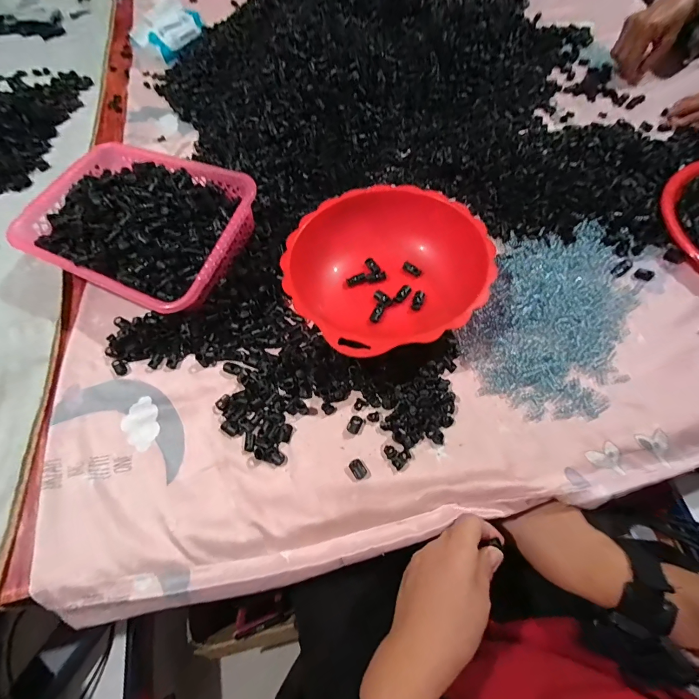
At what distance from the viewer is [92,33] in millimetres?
912

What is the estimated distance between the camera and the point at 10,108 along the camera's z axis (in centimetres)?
68.0

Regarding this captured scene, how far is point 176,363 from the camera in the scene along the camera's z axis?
0.468 meters

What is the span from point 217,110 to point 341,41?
249 millimetres

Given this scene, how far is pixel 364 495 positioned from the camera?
37.2 cm

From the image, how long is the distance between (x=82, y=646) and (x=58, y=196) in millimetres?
702

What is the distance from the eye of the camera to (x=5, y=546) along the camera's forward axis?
381mm

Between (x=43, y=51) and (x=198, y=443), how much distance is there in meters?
1.101

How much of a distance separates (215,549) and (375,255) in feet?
1.325

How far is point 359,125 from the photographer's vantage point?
611mm

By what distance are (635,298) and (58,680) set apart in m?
0.994

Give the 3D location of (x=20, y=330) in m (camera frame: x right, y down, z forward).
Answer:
(-0.450, -0.026, 0.497)

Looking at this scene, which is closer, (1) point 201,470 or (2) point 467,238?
(1) point 201,470

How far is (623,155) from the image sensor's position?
560 mm

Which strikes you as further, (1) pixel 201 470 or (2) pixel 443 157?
(2) pixel 443 157

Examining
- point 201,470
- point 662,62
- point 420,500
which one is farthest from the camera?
point 662,62

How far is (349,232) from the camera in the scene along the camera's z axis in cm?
49.8

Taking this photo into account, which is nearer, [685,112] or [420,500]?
[420,500]

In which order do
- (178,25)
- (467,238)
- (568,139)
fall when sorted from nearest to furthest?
(467,238)
(568,139)
(178,25)

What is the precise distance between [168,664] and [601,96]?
53.52 inches

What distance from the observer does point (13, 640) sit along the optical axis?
600mm

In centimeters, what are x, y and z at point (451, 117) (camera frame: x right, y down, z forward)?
(18.1, -41.1, 64.4)

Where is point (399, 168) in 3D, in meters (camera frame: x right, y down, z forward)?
(0.084, -0.299, 0.603)
